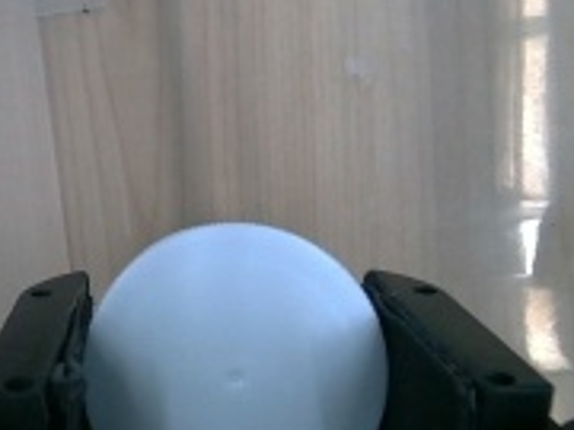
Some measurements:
**Question:** Compute the depth of point (x=320, y=310) in camera coordinates. I need it in cm.
**Answer:** 9

**Question:** Is it the white ball located at (x=234, y=387) or point (x=562, y=278) that's closer to the camera?
**Answer:** white ball located at (x=234, y=387)

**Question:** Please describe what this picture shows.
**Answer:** The picture shows a smooth, rounded, pale bluish-white object between two black gripper fingers, with a light wood-grain surface behind it and bright reflections on the right.

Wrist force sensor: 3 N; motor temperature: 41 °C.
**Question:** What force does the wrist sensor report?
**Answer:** The wrist force sensor reports 3 N.

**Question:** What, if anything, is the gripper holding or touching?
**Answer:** A smooth, rounded, pale object.

**Question:** What distance is point (x=451, y=109) from the camera at? I need it in cm.
**Answer:** 16

**Question:** How far back from the lens is point (x=294, y=148)? I need it in cm.
**Answer:** 16

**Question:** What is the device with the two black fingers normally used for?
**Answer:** Grasping and holding objects.

